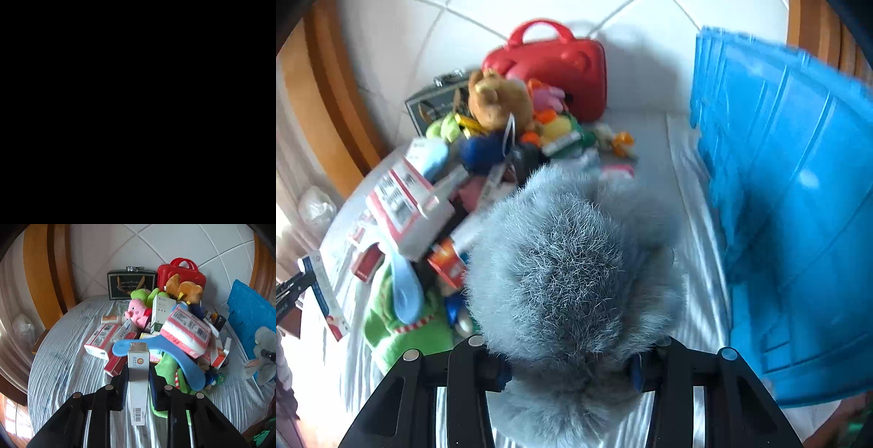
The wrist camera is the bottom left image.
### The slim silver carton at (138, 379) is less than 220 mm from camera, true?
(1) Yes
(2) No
1

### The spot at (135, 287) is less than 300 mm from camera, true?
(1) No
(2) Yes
1

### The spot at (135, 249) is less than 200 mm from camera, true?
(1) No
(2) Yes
1

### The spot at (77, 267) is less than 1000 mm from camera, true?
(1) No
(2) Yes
2

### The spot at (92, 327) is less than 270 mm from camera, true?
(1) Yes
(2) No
2

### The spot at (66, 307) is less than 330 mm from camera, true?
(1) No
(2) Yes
1

